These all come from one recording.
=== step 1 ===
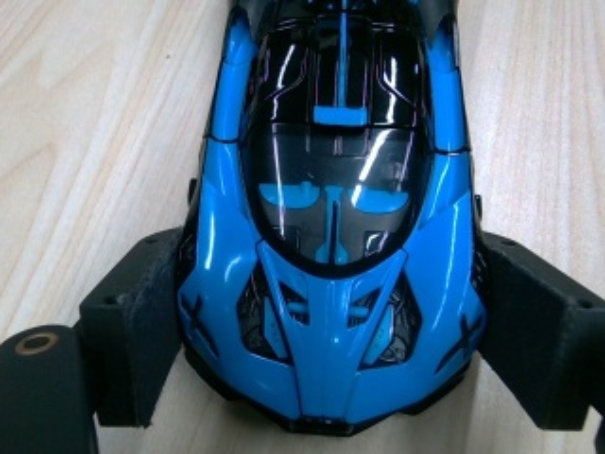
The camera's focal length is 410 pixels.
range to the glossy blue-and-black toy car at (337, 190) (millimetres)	80
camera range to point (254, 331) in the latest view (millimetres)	77
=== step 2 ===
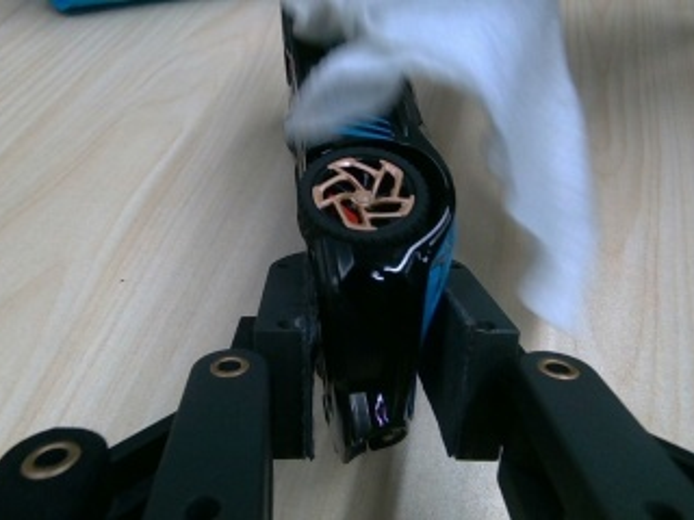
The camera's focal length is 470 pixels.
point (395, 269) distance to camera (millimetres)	72
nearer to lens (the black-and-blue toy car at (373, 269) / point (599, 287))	black-and-blue toy car at (373, 269)
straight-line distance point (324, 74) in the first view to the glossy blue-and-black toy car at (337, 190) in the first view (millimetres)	25
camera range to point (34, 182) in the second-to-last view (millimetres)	121
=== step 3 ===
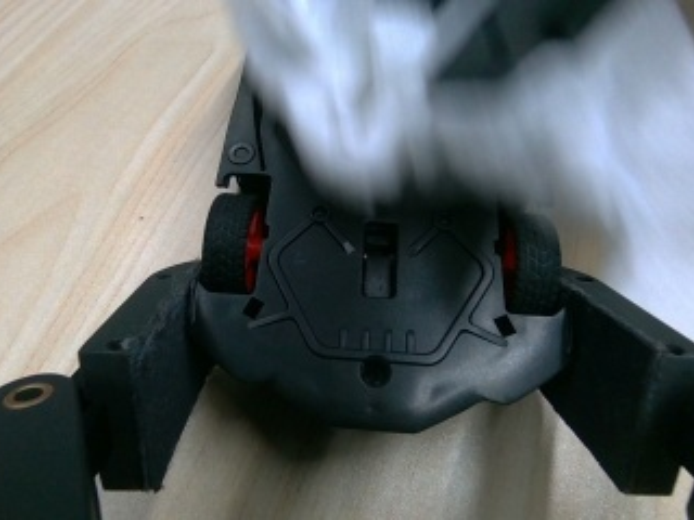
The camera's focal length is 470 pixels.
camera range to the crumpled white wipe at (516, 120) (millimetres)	67
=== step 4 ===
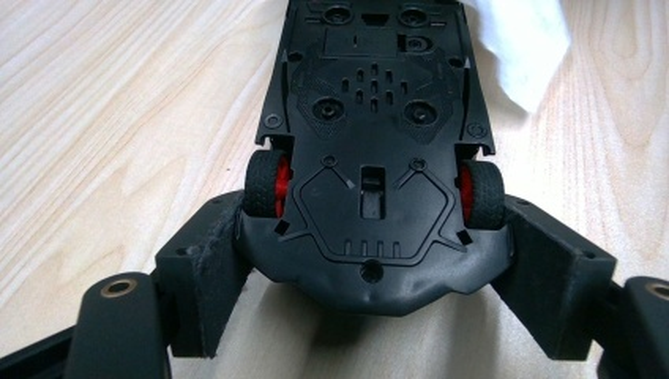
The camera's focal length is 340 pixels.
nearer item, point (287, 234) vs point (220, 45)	point (287, 234)
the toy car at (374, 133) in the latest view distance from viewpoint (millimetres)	87
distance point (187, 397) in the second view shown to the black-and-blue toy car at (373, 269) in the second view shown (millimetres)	32
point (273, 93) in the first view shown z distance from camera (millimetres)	85
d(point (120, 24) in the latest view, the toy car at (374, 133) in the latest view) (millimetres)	187
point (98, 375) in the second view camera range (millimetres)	125
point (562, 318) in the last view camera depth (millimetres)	65
